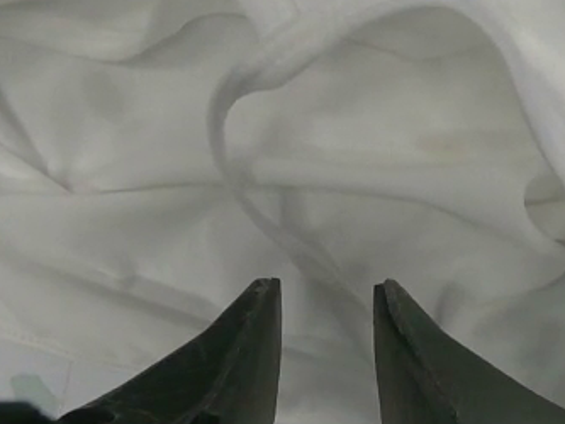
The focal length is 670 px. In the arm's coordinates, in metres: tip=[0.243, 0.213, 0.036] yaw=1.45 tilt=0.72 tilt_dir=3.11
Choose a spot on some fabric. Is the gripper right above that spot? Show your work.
Fabric: at (123, 60)
Going straight down, the gripper lands at: (331, 273)
Gap right in the picture ≈ -0.053 m
Gap up in the picture ≈ 0.053 m
Picture right, in the arm's axes = (cos(yaw), sin(yaw)) = (cos(1.45), sin(1.45)) = (0.121, 0.993)
Picture up, in the arm's axes = (-sin(yaw), cos(yaw)) = (-0.993, 0.121)
Move = gap right × picture right + gap up × picture up = -0.053 × (0.121, 0.993) + 0.053 × (-0.993, 0.121) = (-0.059, -0.046) m
Target = tip + move = (0.243, 0.213) + (-0.059, -0.046) = (0.184, 0.167) m
Distance to move = √((-0.059)² + (-0.046)²) = 0.075 m
Lined up (within 0.02 m)? 0.075 ≥ 0.02, so no
